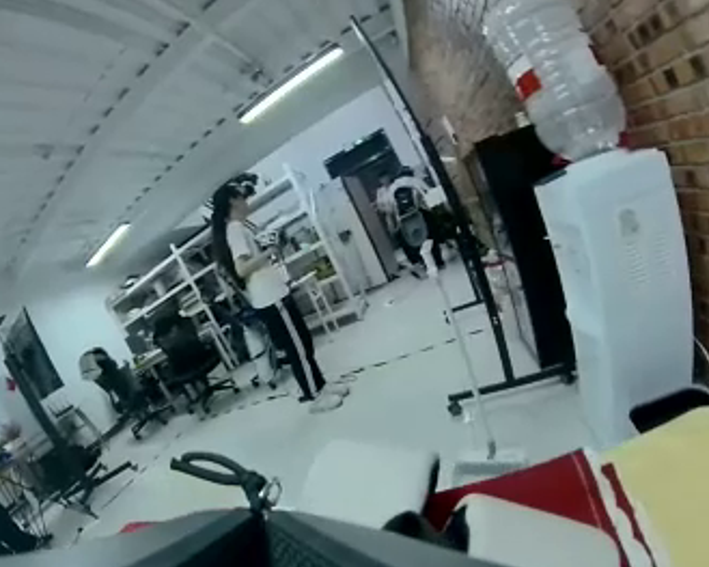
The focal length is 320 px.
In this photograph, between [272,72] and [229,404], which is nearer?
[229,404]

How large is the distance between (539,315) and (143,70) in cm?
315.4

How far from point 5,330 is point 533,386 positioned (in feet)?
12.162

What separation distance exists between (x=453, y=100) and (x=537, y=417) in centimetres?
269.1

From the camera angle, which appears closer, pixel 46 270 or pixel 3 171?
pixel 3 171

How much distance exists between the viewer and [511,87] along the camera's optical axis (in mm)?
1645

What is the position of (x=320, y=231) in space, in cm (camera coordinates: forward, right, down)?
(370.8, -37.4, -58.8)

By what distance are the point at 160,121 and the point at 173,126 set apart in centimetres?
22.3

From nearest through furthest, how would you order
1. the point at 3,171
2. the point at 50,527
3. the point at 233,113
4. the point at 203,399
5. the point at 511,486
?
the point at 511,486
the point at 50,527
the point at 3,171
the point at 203,399
the point at 233,113

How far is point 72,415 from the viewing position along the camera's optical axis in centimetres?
277.2

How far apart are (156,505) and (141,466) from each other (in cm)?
89.2

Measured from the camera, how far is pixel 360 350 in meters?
2.846

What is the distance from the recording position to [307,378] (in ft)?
6.432

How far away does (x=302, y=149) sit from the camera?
469.2 centimetres

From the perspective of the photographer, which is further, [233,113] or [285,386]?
[233,113]

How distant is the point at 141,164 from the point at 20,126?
5.529ft

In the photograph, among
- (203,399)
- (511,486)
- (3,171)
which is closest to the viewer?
(511,486)

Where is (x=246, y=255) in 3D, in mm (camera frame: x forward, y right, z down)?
(1763, -592, -171)

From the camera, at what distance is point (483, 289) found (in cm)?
132.4

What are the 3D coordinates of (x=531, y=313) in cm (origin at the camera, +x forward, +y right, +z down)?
(143.6, 78.9, 10.9)

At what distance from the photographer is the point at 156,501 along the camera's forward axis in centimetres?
151.3

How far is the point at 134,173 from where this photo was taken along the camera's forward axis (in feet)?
10.854

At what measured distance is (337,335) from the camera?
3.619 meters
